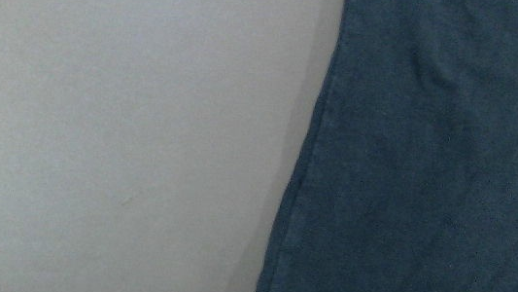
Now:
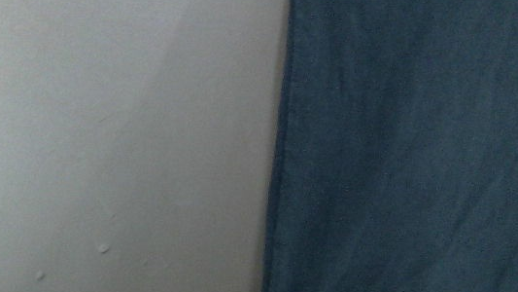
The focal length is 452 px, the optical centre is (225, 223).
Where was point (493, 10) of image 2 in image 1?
out of view
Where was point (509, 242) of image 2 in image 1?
out of view
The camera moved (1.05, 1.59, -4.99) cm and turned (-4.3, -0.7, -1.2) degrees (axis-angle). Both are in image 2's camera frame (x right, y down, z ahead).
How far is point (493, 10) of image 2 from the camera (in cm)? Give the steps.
In image 1: out of view, so can't triangulate
Depth ≈ 19.6 cm
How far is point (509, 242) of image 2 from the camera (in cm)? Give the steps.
In image 1: out of view, so can't triangulate
Depth ≈ 18.9 cm
